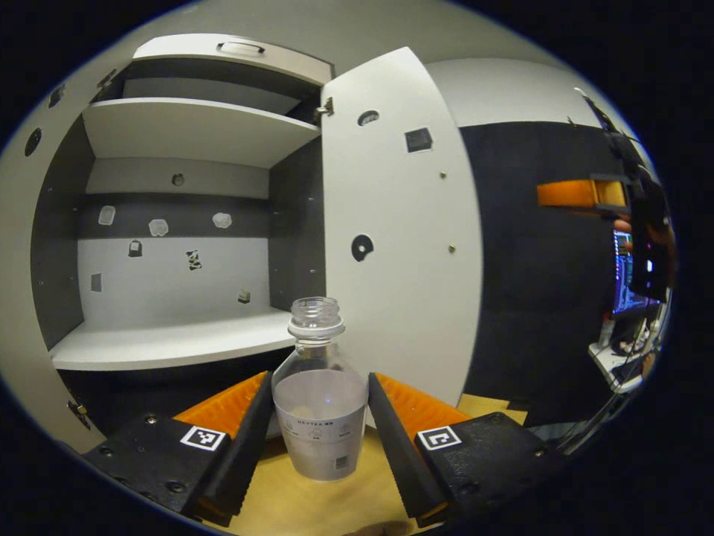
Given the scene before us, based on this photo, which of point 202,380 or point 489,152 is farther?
point 489,152

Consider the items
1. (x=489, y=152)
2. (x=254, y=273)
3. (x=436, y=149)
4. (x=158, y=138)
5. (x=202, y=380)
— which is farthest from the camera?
(x=489, y=152)

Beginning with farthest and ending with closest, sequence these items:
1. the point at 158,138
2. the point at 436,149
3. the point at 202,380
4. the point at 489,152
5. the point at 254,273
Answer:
1. the point at 489,152
2. the point at 254,273
3. the point at 202,380
4. the point at 158,138
5. the point at 436,149

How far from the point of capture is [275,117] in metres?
0.339

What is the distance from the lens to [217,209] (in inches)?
19.07

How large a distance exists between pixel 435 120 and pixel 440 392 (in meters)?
0.380

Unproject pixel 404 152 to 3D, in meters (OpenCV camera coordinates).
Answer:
(0.069, -0.172, 0.277)

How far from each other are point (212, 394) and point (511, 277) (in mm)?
1314

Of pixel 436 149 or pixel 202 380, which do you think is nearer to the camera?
pixel 436 149

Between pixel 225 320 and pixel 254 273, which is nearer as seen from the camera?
pixel 225 320

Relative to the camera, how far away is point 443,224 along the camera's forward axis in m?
0.250

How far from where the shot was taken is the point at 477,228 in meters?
0.224

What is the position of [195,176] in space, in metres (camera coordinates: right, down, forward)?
(-0.376, -0.257, 0.433)

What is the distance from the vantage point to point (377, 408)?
4.36 inches

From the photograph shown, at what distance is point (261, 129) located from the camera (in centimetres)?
36.7

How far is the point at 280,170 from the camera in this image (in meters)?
0.534

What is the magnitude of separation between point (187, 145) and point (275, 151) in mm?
212

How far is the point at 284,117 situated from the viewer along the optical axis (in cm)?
35.1

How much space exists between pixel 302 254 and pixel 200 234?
0.256 meters

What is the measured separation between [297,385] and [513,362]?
1.355 m

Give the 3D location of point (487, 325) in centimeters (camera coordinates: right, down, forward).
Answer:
(73.2, 34.8, 114.0)

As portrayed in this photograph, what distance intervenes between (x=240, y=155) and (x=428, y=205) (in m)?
0.475

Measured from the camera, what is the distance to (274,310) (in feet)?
1.754
